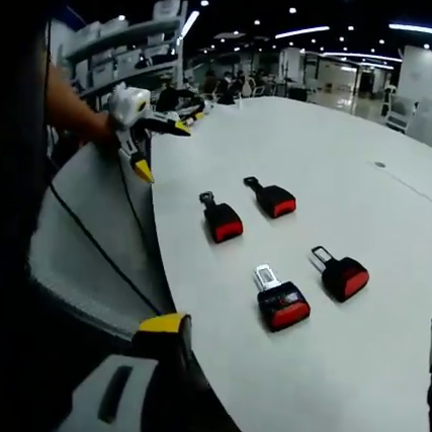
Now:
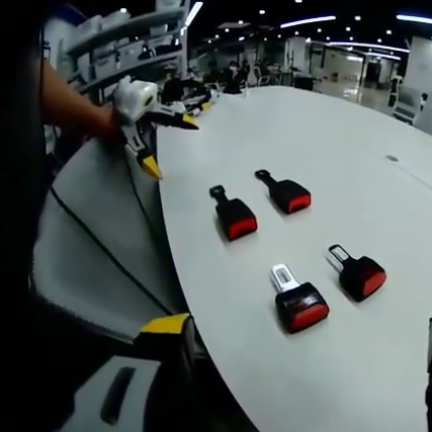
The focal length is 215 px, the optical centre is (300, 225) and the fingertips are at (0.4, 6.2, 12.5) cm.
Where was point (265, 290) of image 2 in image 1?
[248, 290]
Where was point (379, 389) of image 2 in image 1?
[362, 388]
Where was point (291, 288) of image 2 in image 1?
[273, 287]
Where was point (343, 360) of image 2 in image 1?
[324, 359]
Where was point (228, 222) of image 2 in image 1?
[215, 225]
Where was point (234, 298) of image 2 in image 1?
[218, 298]
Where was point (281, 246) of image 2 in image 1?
[266, 248]
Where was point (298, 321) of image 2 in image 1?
[279, 319]
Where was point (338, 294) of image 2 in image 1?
[320, 294]
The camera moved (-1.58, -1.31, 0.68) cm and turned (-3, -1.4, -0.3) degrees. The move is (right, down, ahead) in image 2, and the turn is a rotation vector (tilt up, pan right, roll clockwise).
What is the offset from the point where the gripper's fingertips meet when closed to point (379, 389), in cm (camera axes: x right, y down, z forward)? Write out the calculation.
Match in image 1: (362, 388)
Lens distortion: too large to triangulate
Depth ≈ 17.1 cm
Right of the camera ≈ 8.6 cm
Down from the camera ≈ 17.7 cm
From the fingertips = (right, down, depth) - fingertips = (8.6, 17.7, 17.1) - (0.4, 6.2, 12.5) = (8.2, 11.5, 4.6) cm
Would closing now pinch that exact spot? no
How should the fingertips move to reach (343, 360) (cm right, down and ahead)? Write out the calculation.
Match in image 1: (324, 359)
Lens distortion: too large to triangulate
Depth ≈ 19.8 cm
Right of the camera ≈ 4.7 cm
Down from the camera ≈ 14.8 cm
From the fingertips = (right, down, depth) - fingertips = (4.7, 14.8, 19.8) - (0.4, 6.2, 12.5) = (4.3, 8.6, 7.3) cm
Would closing now pinch that exact spot? no
